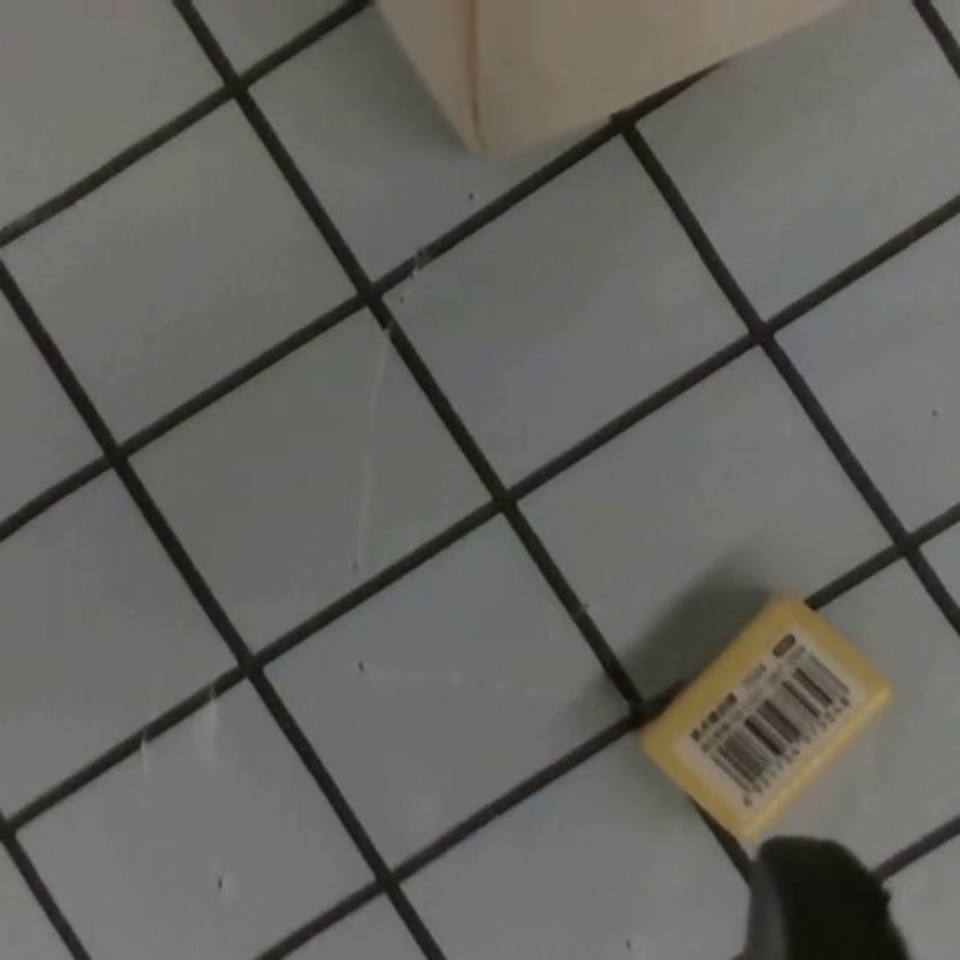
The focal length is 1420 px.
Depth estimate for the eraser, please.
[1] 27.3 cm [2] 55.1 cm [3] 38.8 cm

[1]

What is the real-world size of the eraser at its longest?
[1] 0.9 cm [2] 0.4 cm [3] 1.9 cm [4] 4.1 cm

[4]

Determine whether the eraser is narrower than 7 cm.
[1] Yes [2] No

[1]

